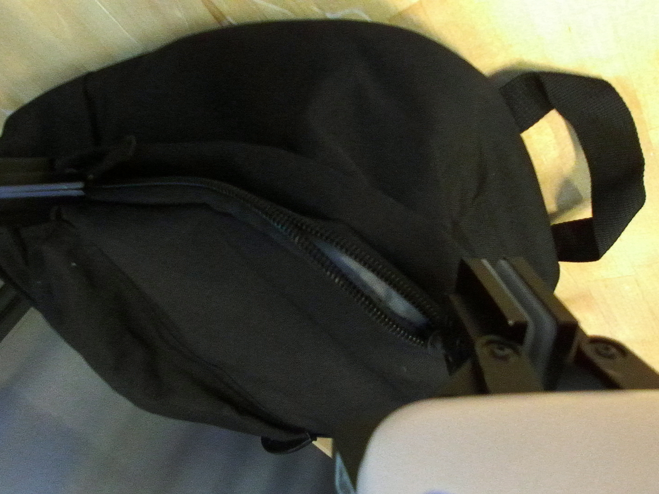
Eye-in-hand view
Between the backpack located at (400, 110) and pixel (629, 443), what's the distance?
0.163 m

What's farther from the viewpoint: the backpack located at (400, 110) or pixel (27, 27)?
Pixel (27, 27)

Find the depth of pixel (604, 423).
0.077 m

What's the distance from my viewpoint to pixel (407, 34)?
0.220 m

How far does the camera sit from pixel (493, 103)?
0.229 m

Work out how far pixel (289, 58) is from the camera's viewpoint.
0.227 m

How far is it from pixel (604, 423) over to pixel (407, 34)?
0.188 m

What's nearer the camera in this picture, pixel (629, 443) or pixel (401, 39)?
Pixel (629, 443)

